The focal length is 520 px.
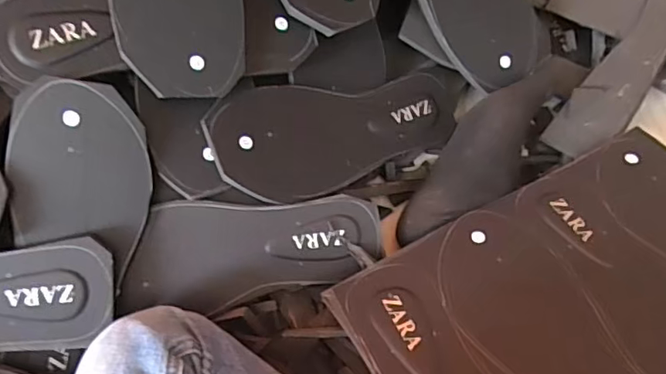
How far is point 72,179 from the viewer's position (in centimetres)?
40.0

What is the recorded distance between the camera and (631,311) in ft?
1.272

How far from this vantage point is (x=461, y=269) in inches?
16.76

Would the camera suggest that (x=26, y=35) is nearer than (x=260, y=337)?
Yes

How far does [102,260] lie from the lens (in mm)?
398

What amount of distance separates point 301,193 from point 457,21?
24.3 cm

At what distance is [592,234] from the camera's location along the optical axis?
434 millimetres

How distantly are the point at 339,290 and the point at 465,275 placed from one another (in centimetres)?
10.2

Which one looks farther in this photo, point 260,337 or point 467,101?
point 467,101

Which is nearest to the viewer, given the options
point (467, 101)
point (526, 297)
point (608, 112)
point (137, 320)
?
point (137, 320)

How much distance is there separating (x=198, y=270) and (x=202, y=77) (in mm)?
160

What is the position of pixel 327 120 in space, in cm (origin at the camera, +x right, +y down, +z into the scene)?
(-0.5, -6.1, 48.4)

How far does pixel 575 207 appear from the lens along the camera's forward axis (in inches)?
17.85

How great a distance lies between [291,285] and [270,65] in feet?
0.638

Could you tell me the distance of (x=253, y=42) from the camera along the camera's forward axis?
17.83 inches

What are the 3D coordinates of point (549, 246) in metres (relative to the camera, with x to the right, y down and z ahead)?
(0.179, 0.049, 0.431)

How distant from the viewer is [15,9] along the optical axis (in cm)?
39.1

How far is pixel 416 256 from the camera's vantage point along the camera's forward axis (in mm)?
435

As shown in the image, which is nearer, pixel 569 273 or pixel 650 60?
pixel 569 273

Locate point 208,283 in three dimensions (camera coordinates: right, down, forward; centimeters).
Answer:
(-10.6, 8.2, 44.5)

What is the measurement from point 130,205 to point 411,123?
0.271m

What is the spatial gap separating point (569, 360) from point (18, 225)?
415 mm

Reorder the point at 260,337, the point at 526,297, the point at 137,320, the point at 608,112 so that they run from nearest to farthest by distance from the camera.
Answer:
the point at 137,320 < the point at 526,297 < the point at 260,337 < the point at 608,112
